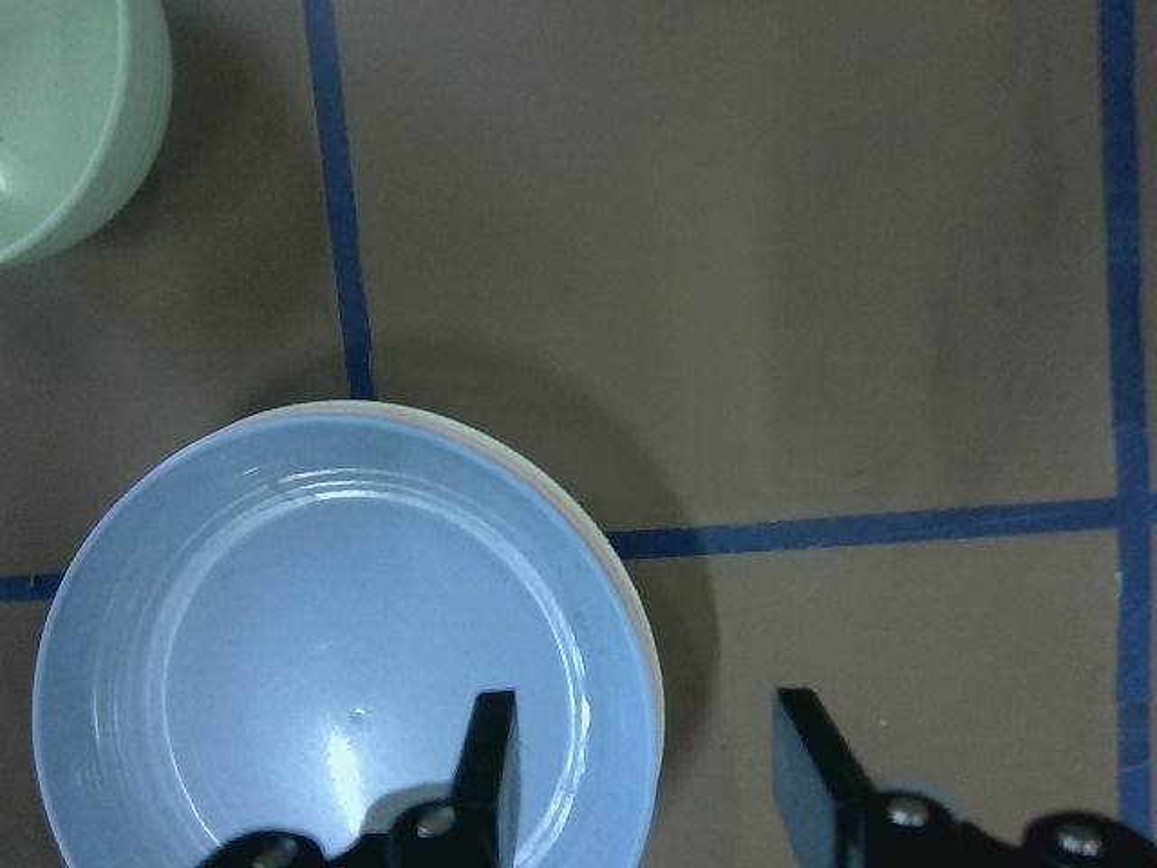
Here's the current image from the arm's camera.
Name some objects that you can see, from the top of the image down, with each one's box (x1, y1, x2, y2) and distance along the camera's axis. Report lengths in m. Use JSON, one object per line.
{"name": "light green bowl", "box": [0, 0, 172, 268], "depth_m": 0.302}
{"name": "light blue plate", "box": [34, 401, 663, 868], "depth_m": 0.311}

